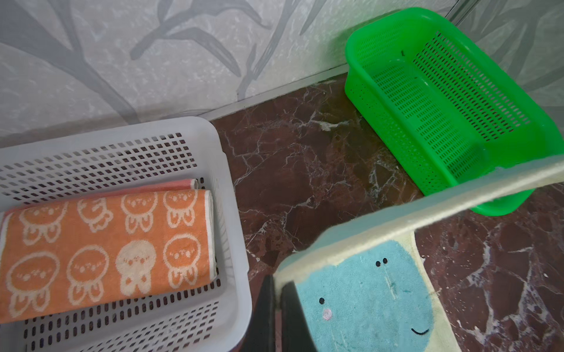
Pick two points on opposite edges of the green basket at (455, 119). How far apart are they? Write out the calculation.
Real span ≈ 25.1 cm
Opposite edges: (388, 147), (495, 64)
Apparent span = √((495 − 388)² + (147 − 64)²) = 135 px
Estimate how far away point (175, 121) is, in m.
0.270
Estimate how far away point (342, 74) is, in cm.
47.1
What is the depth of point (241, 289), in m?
0.215
